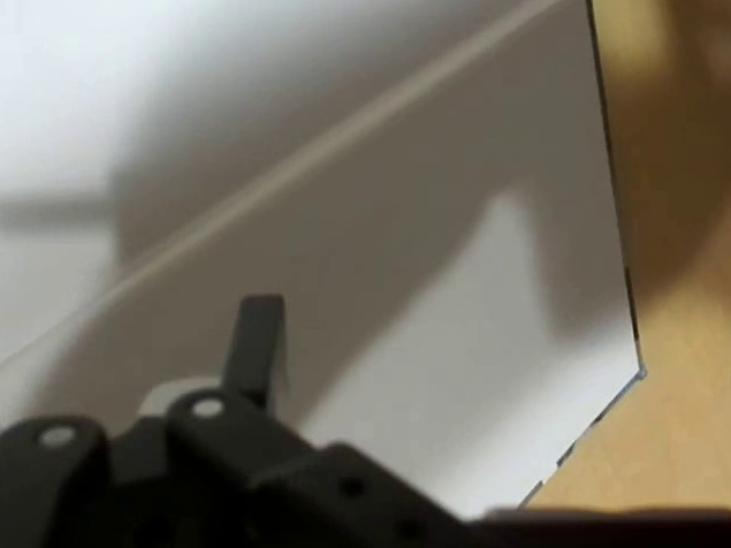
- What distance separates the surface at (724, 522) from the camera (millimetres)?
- It's roughly 98 mm from the lens.
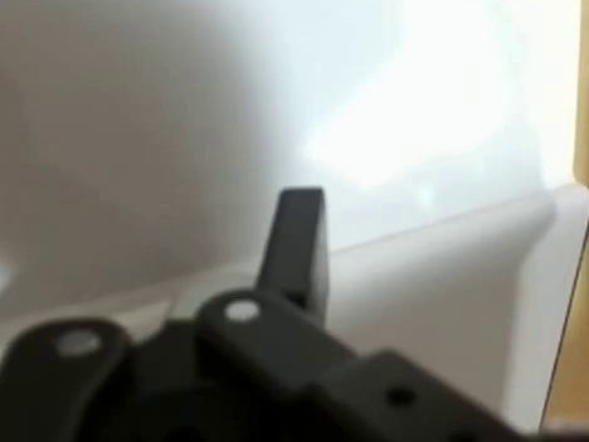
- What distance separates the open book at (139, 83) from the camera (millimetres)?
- It's roughly 158 mm from the lens.
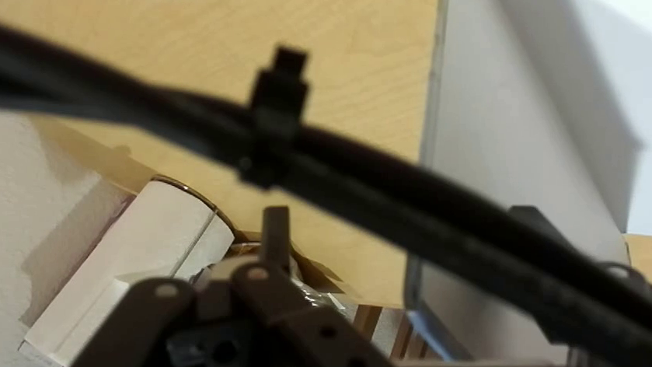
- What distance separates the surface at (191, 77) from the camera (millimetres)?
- It's roughly 541 mm from the lens.
